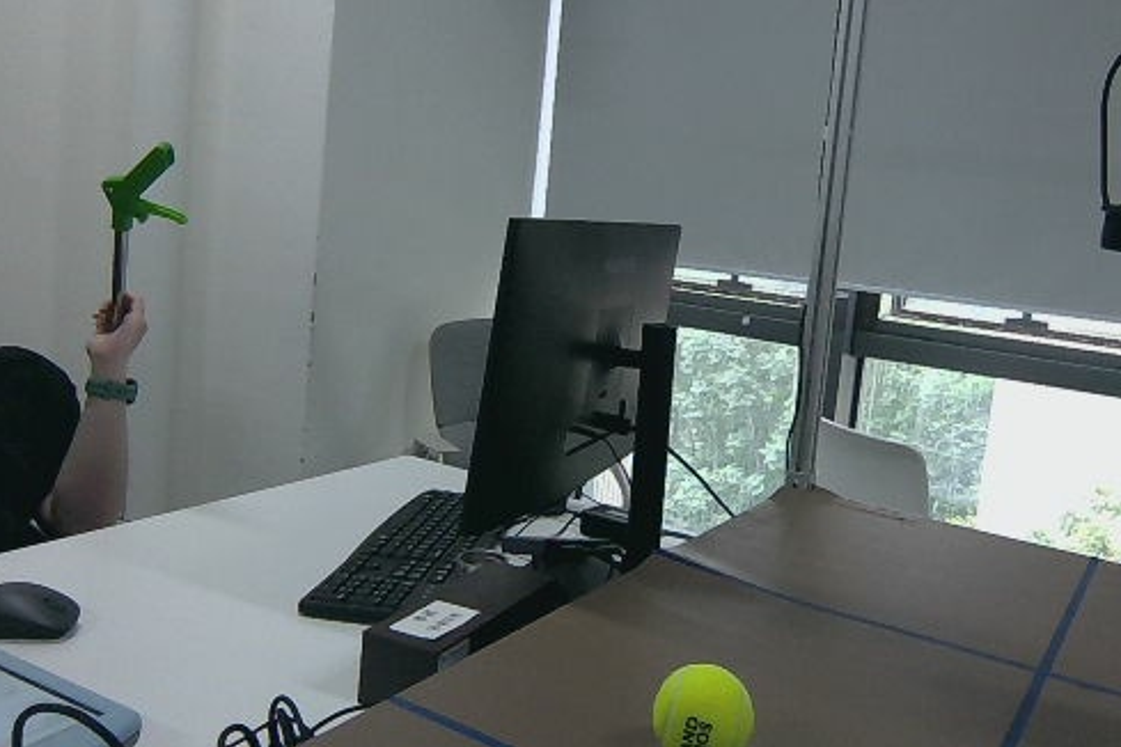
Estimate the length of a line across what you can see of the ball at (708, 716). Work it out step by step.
Real span: about 6.7 cm
Edge pixels: (654, 716), (753, 716)
Span in the image = 753 - 654 = 99 px
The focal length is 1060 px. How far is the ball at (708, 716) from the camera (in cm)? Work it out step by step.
Distance from the camera = focal length * real span / span in the image = 1060 * 6.7 / 99 = 71.7 cm
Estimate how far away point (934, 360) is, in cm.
287.3
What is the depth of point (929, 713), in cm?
84.2
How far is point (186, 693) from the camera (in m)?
0.942
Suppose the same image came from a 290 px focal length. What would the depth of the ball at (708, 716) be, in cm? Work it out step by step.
Distance from the camera = focal length * real span / span in the image = 290 * 6.7 / 99 = 19.6 cm
